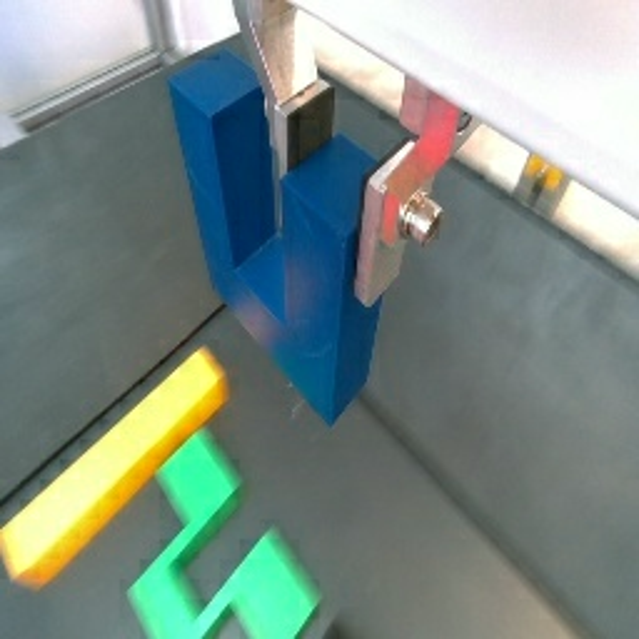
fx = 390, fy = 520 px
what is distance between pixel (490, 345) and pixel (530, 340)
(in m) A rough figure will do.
About 0.04 m.

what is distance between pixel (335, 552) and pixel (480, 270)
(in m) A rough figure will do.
About 0.27 m.

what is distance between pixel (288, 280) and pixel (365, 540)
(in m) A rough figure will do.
About 0.26 m.

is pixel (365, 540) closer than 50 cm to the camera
Yes.

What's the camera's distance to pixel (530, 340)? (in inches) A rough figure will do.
About 16 in.

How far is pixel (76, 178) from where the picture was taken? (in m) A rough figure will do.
About 0.39 m.

